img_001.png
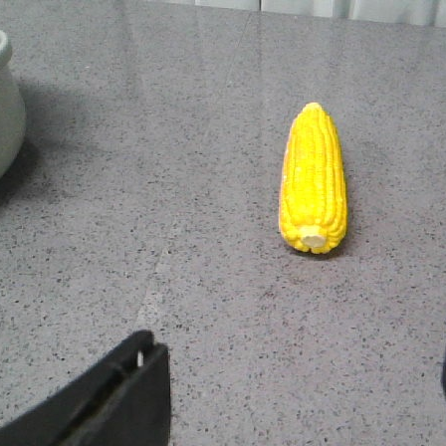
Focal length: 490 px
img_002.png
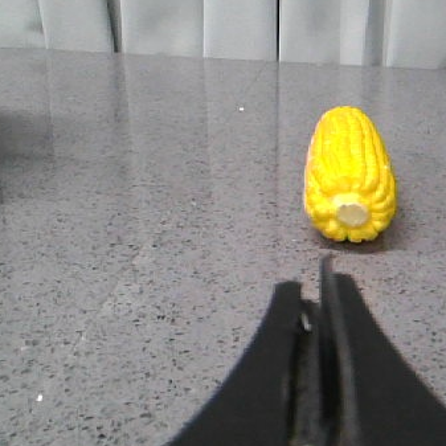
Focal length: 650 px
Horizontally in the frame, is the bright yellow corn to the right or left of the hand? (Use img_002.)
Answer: right
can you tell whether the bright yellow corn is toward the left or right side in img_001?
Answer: right
